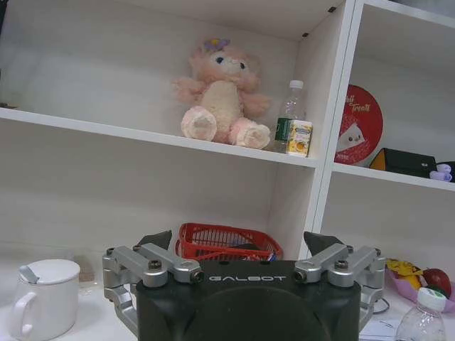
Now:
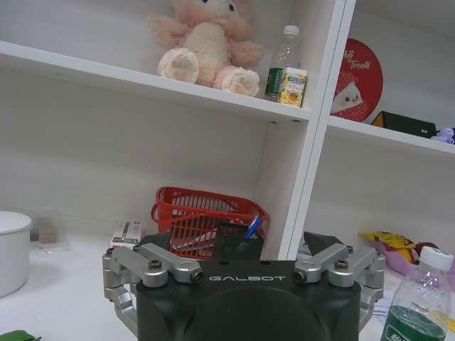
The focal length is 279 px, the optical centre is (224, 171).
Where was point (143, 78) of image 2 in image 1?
[170, 139]
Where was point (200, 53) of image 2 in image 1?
[216, 109]
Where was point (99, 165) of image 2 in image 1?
[126, 205]
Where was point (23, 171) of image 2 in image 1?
[60, 213]
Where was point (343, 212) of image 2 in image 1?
[351, 241]
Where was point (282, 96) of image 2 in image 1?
[291, 145]
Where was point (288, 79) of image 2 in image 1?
[295, 130]
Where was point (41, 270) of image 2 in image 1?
[85, 308]
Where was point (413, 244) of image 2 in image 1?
[420, 270]
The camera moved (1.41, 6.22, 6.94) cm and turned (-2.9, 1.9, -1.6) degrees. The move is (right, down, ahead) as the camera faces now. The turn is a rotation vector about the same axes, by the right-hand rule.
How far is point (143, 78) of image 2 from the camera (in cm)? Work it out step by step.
Match in image 1: (170, 139)
Lens distortion: small
Without the rotation = (170, 139) rotated by (2.9, -1.9, 1.6) degrees = (161, 123)
Shift in y = 123 − 78 = 45 px
Pixels from centre = 123 − 171 = -48 px
Depth = (focal length × move down − pixels from centre × move ahead) / shift = (279 × 6.22 − (-48) × 6.94) / 45 = (1735.38 − (-333.12)) / 45 = 2068.5 / 45 = 46.0 cm
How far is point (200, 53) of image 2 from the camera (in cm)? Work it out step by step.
Match in image 1: (216, 109)
Lens distortion: small
Without the rotation = (216, 109) rotated by (2.9, -1.9, 1.6) degrees = (209, 94)
Shift in y = 94 − 53 = 41 px
Pixels from centre = 94 − 171 = -77 px
Depth = (focal length × move down − pixels from centre × move ahead) / shift = (279 × 6.22 − (-77) × 6.94) / 41 = (1735.38 − (-534.38)) / 41 = 2269.76 / 41 = 55.4 cm
